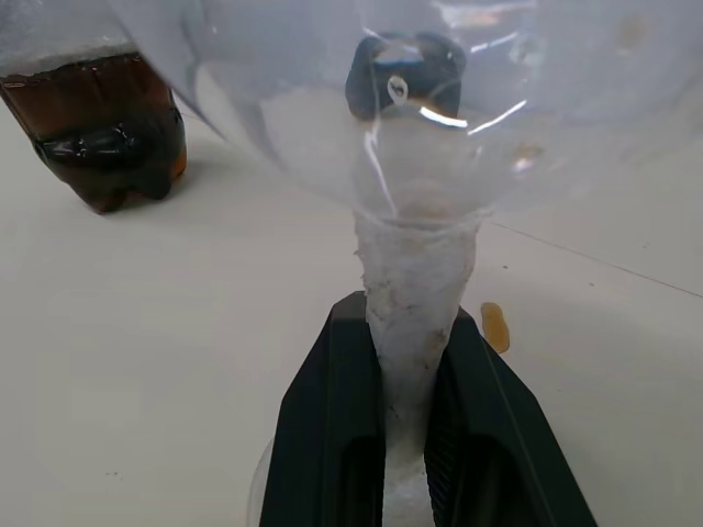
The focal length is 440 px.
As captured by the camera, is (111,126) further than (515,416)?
Yes

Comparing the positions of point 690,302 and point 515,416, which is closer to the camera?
point 515,416

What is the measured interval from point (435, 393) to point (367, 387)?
13 millimetres

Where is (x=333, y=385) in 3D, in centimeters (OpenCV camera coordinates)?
(-0.1, 1.7, 6.2)

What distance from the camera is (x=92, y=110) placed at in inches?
7.61

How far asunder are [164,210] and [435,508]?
21.0cm

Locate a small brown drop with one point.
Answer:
(494, 326)

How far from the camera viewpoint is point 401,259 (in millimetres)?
55

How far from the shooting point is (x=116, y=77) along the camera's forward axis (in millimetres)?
191

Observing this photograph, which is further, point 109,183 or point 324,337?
point 109,183

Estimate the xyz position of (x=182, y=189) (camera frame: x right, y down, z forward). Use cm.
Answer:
(-9.1, -4.3, 24.7)

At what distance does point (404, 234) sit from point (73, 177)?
20.6 centimetres

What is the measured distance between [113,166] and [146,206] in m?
0.035

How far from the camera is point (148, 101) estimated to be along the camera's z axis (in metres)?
0.203

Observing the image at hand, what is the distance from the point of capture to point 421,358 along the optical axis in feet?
0.218

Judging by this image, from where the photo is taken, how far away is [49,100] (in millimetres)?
186

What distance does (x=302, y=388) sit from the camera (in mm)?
64

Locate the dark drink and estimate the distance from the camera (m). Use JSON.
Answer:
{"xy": [107, 126], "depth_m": 0.199}

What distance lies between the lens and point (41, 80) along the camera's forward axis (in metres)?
0.181
